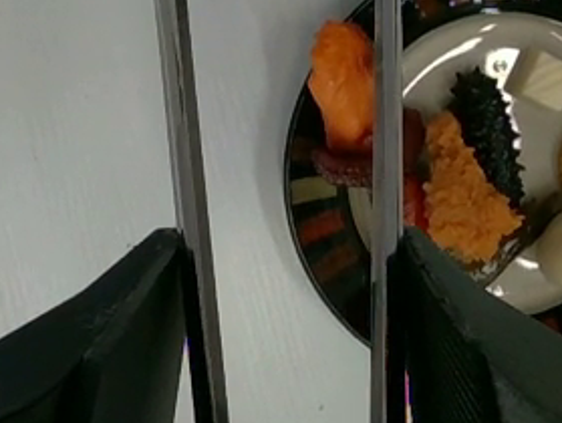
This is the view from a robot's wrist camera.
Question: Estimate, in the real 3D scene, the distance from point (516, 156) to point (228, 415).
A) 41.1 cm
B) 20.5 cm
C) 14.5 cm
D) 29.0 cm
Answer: B

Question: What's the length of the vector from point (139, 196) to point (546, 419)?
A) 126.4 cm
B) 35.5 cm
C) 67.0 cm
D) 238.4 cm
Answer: B

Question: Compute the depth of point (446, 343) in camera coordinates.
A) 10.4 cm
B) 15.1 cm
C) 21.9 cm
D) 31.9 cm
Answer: A

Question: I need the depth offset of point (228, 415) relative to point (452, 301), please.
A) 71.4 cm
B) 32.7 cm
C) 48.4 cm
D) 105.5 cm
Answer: B

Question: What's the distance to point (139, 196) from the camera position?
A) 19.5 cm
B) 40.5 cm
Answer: B

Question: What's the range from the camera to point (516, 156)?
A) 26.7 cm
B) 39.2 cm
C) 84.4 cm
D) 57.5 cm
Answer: B

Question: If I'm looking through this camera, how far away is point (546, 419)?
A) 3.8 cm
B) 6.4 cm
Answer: B

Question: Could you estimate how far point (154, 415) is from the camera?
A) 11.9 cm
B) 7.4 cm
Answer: A

